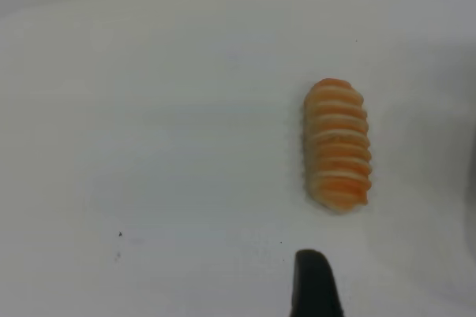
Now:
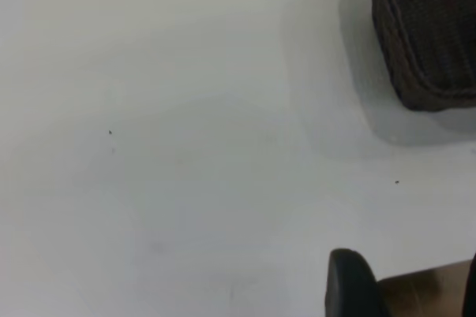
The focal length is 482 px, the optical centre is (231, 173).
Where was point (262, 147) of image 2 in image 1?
[282, 286]
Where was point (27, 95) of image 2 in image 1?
[43, 173]
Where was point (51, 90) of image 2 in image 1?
[71, 173]
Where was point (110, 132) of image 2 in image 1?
[120, 234]
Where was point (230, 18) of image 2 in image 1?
[274, 140]
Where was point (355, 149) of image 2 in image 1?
[385, 313]
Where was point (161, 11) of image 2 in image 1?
[205, 118]
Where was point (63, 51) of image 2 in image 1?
[95, 136]
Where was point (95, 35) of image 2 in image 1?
[131, 127]
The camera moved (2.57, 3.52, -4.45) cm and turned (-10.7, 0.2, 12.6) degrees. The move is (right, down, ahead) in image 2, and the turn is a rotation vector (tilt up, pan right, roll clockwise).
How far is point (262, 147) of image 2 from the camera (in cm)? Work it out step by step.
Match in image 1: (282, 286)
Lens distortion: small
With the camera's turn undone = (282, 286) rotated by (10.7, -0.2, -12.6) degrees = (292, 181)
Shift in y = 181 - 147 = 34 px
Pixels from centre = 181 - 173 = 8 px
Depth = (focal length × move down - pixels from centre × move ahead) / shift = (482 × 3.52 - 8 × (-4.45)) / 34 = (1696.64 - (-35.6)) / 34 = 1732.24 / 34 = 50.9 cm
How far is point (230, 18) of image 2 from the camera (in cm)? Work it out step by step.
Match in image 1: (274, 140)
Lens distortion: small
With the camera's turn undone = (274, 140) rotated by (10.7, -0.2, -12.6) degrees = (255, 39)
Shift in x = 255 - 230 = 25 px
Pixels from centre = 255 - 231 = 24 px
Depth = (focal length × move right - pixels from centre × move ahead) / shift = (482 × 2.57 - 24 × (-4.45)) / 25 = (1238.74 - (-106.8)) / 25 = 1345.54 / 25 = 53.8 cm
